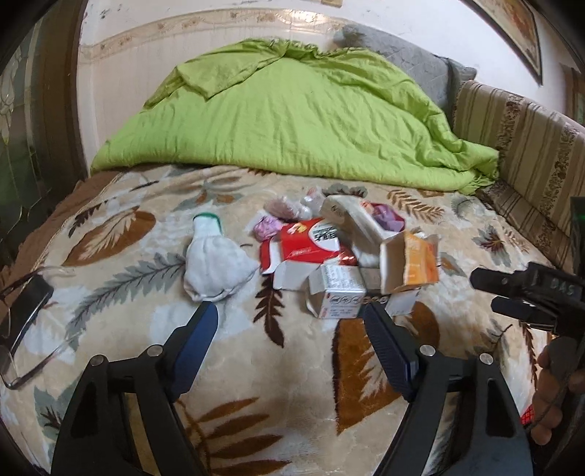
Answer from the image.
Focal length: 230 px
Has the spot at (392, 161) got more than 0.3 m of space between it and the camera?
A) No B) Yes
B
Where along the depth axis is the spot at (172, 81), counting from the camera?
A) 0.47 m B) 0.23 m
A
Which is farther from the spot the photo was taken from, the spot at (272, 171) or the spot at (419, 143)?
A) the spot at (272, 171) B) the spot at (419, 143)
B
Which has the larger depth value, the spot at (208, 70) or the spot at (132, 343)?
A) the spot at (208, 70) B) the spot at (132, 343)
A
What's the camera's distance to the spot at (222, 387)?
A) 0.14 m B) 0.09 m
A
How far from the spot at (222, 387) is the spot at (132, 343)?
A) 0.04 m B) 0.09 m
B
